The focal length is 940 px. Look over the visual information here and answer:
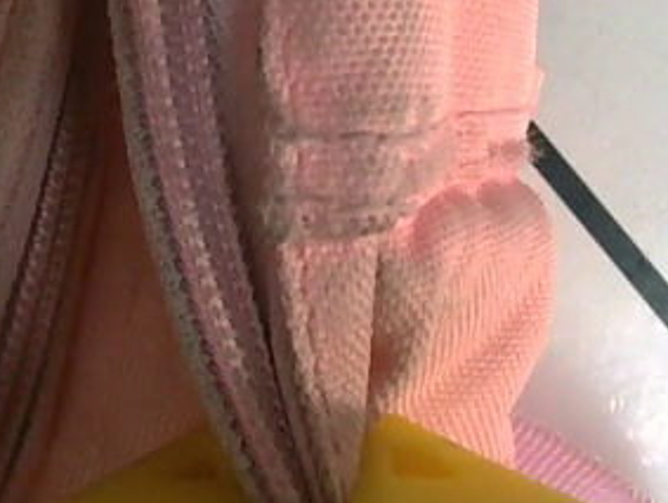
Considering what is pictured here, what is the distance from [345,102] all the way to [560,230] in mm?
69

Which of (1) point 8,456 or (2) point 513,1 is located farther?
(1) point 8,456

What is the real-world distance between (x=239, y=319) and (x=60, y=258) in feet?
0.15

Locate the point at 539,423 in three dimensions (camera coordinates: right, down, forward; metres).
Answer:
(0.030, 0.025, 0.142)

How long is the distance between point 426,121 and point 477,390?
36 mm

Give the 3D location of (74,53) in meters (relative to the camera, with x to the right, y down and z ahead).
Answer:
(-0.030, -0.023, 0.104)

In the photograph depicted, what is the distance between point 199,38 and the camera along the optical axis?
0.07 m

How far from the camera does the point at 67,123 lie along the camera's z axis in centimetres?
10.8

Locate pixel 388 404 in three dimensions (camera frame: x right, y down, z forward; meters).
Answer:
(0.005, 0.014, 0.087)

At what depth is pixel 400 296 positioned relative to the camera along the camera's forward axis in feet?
0.28

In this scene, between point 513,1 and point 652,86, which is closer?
point 513,1

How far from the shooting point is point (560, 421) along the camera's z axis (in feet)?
0.47

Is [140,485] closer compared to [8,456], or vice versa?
[140,485]

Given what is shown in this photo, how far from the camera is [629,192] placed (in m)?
0.14

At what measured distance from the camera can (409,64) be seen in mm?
76

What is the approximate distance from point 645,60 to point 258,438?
0.08 m

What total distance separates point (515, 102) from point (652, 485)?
0.07 metres

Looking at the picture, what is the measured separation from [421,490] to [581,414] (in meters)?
0.07

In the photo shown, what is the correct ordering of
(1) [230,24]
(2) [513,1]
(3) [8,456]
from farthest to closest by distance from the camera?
(3) [8,456]
(2) [513,1]
(1) [230,24]

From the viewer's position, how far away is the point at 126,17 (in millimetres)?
75

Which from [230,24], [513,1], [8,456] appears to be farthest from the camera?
[8,456]

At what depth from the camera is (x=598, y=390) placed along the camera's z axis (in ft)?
0.46

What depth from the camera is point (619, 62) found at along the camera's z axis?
0.13 meters
